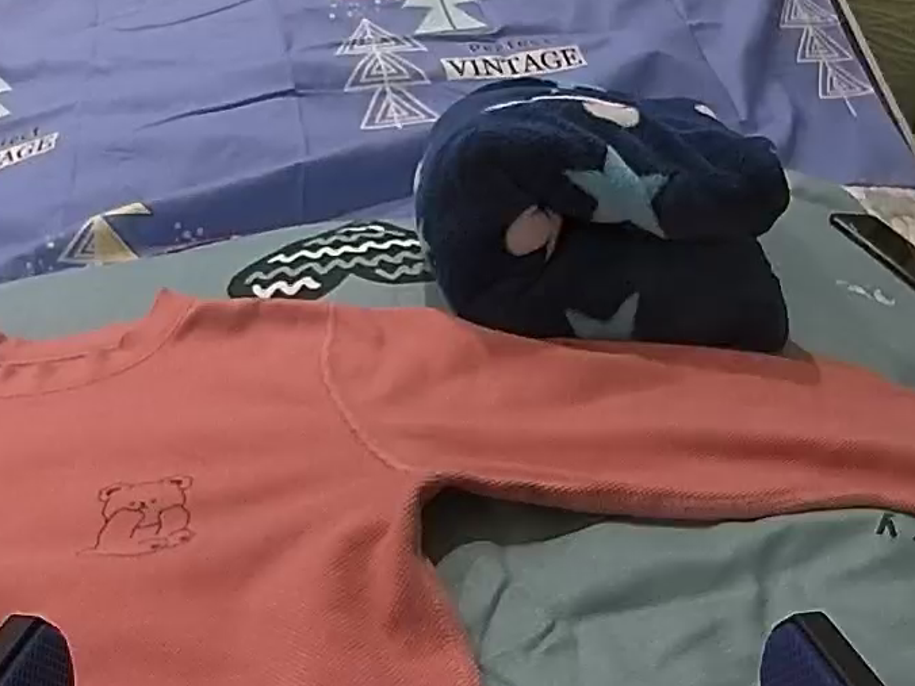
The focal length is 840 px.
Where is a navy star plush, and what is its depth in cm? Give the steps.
Position in the image: (598, 215)
Edge pixels: (416, 200), (773, 223)
Span in pixels = √((773 - 416)² + (223 - 200)²) = 358 px
Physical span ≈ 18.4 cm
Depth = focal length · physical span / span in pixels = 840 · 18.4 / 358 = 43.2 cm
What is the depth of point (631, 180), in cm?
39.0
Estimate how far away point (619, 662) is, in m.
0.258
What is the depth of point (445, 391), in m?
0.382
